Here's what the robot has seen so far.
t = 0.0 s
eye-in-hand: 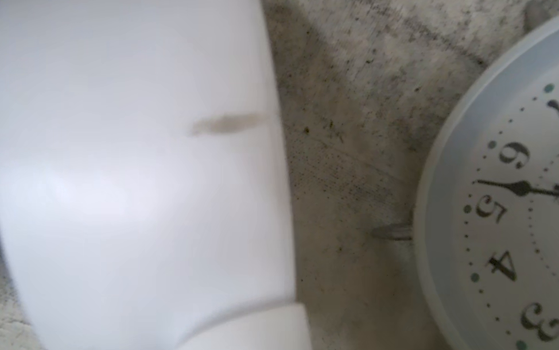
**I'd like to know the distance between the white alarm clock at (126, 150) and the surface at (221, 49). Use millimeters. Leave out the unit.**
21

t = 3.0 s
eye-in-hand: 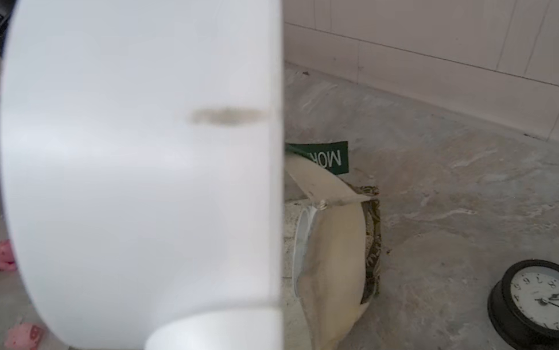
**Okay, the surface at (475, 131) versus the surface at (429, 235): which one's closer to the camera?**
surface at (429, 235)

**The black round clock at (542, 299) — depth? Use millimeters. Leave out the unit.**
410

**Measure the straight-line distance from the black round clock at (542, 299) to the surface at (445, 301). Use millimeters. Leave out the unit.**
95

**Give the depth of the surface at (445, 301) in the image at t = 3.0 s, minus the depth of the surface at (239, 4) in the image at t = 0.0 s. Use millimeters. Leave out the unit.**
395

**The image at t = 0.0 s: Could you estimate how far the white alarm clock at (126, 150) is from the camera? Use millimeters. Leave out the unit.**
56

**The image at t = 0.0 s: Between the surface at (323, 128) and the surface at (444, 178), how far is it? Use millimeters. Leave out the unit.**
44

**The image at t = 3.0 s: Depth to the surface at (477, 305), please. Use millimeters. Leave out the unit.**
449

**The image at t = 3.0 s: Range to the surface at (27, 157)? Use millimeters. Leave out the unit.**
55

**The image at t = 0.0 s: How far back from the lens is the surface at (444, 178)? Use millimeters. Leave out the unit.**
124

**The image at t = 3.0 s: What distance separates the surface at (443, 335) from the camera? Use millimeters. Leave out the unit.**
434

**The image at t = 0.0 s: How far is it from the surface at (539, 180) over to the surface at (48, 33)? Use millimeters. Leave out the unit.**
118

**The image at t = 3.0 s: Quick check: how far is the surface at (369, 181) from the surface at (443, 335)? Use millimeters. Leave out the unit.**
226

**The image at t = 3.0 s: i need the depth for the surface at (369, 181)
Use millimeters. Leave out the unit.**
589

